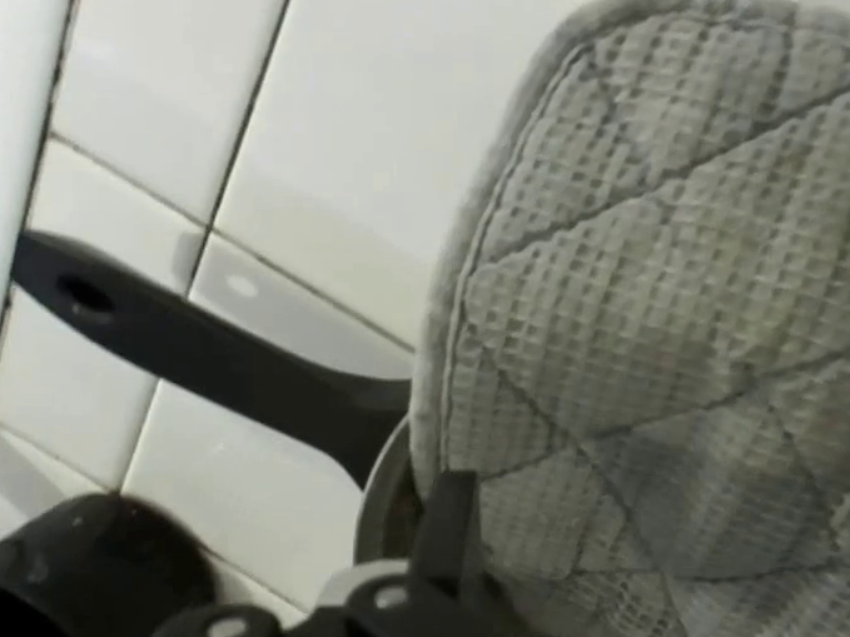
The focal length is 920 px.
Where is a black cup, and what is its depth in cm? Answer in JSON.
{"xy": [26, 633], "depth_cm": 30.9}
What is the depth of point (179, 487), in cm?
31.1
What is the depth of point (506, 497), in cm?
21.0
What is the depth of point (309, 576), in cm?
31.1
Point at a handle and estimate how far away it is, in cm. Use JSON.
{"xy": [228, 358], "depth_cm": 22.6}
